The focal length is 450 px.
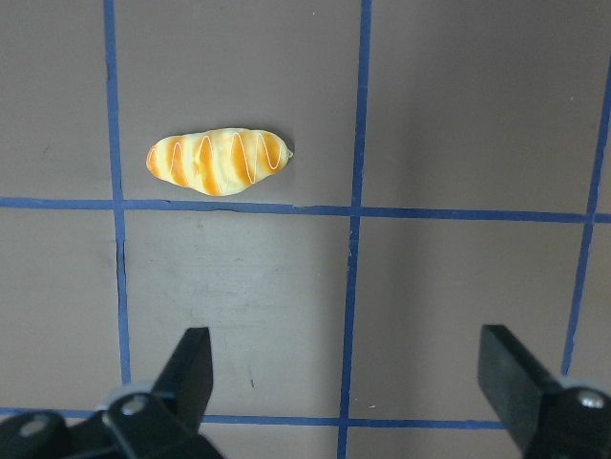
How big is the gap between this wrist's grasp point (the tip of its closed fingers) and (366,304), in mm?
318

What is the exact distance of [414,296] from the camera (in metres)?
0.470

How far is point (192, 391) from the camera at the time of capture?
0.120m

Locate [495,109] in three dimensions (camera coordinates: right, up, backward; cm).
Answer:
(17.6, 11.5, -43.3)

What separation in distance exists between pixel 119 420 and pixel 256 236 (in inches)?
14.35

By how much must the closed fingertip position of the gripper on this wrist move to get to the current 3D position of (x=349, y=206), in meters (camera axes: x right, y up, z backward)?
(0.025, 0.061, -0.291)

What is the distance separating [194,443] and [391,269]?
39.7cm

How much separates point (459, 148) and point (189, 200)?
0.273 m

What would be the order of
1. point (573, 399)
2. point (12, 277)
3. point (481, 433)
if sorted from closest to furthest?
point (573, 399), point (12, 277), point (481, 433)

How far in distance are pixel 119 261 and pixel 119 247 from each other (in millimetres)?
15

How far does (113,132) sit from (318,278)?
0.819 feet

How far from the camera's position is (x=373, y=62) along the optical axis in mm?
424

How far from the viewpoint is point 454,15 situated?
0.416 metres

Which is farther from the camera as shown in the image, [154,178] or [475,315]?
[475,315]

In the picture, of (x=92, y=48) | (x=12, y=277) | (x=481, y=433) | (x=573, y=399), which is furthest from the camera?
(x=481, y=433)

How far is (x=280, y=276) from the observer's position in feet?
1.525

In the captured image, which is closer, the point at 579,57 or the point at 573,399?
the point at 573,399

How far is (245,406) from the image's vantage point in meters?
0.494

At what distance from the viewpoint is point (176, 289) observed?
46.7 centimetres

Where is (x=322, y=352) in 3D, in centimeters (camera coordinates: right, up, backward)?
(0.9, -13.4, -48.2)

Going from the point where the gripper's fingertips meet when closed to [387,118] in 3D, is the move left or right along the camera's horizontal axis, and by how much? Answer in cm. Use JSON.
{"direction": "right", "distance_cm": 6.0}

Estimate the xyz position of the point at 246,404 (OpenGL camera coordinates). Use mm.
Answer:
(-74, -194, -493)

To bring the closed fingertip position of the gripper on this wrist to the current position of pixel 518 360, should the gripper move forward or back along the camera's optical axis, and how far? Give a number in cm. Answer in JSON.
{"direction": "back", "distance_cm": 4.0}

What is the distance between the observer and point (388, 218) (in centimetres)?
45.3

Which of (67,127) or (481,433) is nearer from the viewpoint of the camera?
(67,127)

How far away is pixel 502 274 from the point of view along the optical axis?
18.31 inches

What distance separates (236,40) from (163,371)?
37.2cm
